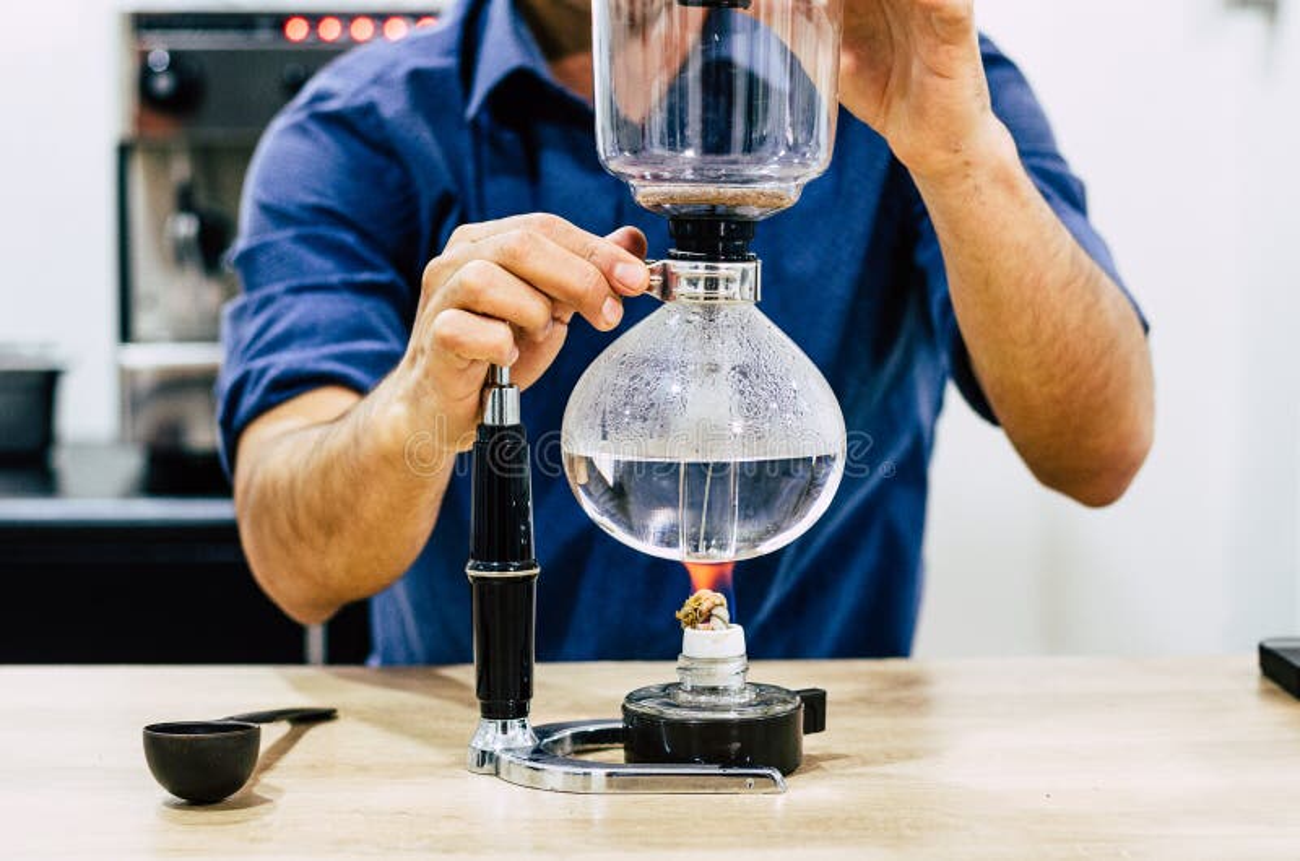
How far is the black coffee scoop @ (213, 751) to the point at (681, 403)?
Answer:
The black coffee scoop @ (213, 751) and the point at (681, 403) are 22.3 cm apart.
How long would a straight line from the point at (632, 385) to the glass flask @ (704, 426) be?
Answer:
Straight-line distance, the point at (632, 385) to the glass flask @ (704, 426): 3.3 cm.
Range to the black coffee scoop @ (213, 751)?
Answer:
The range from the camera to the black coffee scoop @ (213, 751) is 95.7 cm.
